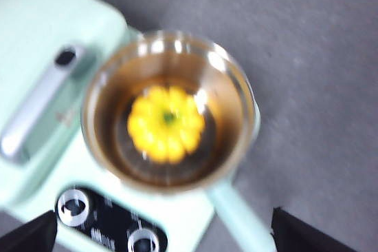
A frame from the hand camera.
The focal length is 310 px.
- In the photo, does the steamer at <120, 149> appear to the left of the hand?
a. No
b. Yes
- b.
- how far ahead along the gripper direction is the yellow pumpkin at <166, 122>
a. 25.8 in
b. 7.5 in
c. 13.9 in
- b.
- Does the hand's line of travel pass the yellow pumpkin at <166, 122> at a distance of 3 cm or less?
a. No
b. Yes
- b.
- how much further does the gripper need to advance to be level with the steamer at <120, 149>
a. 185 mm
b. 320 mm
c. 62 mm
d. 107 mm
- a.
